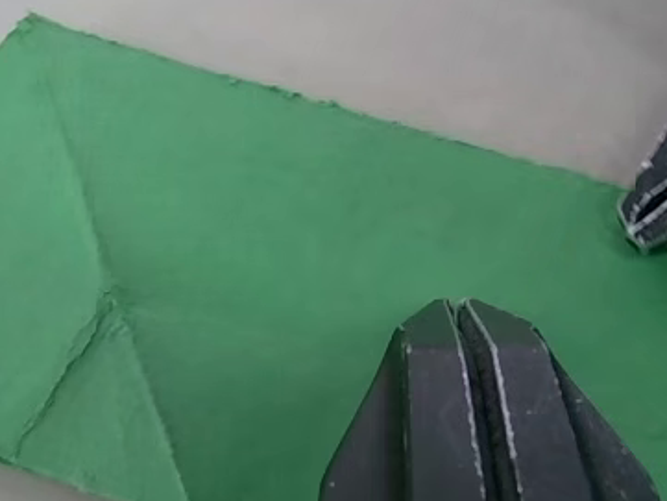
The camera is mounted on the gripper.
Prompt: closer one? the spot at pixel (85, 28) / the spot at pixel (265, 224)
Response: spot at pixel (265, 224)

Prompt: closer one? the spot at pixel (113, 50) / the spot at pixel (521, 243)
Response: spot at pixel (521, 243)

Prompt: closer one? the spot at pixel (627, 256) / the spot at pixel (115, 85)
Response: spot at pixel (627, 256)

Prompt: What's the distance to the spot at pixel (303, 135) from the camera position (centimeters)? Number only.
Response: 12.0

Prompt: What is the true 3D distance from the spot at pixel (115, 85) to the spot at pixel (627, 256) (centimeters)? Number only.
Response: 8.8

